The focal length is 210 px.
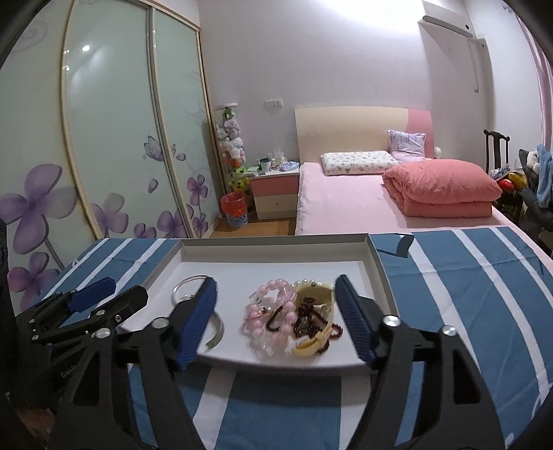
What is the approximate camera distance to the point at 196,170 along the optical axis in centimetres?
179.9

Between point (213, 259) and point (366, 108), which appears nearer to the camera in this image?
point (213, 259)

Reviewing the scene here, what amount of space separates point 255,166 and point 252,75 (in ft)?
3.23

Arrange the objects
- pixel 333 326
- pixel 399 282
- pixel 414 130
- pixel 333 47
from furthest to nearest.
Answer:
pixel 414 130
pixel 333 47
pixel 399 282
pixel 333 326

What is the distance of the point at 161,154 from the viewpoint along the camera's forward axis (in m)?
1.34

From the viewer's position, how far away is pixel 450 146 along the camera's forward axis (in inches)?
67.49

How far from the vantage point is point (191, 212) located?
1.71 metres

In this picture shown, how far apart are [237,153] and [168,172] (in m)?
0.77

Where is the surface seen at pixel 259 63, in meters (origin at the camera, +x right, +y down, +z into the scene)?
(-0.176, -1.625, 1.705)

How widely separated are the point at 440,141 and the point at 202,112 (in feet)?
8.52

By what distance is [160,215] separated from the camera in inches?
52.83

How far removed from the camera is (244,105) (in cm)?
193.5

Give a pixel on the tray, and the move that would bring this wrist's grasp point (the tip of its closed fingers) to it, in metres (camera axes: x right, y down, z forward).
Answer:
[377, 263], offset (0.131, 0.015, 0.126)

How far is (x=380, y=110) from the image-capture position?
1.70 meters

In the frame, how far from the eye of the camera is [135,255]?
402 millimetres

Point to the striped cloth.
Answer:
(467,277)

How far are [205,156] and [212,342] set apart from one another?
203.9 cm

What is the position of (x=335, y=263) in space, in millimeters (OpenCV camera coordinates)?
(88, 58, 308)

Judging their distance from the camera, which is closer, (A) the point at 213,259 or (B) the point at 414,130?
(A) the point at 213,259
